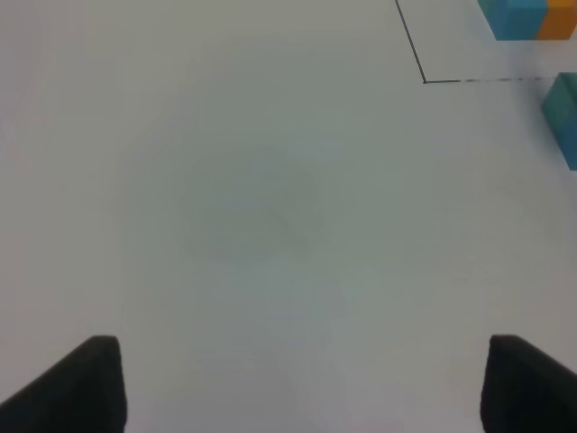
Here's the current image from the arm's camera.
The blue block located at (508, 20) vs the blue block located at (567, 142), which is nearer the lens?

The blue block located at (567, 142)

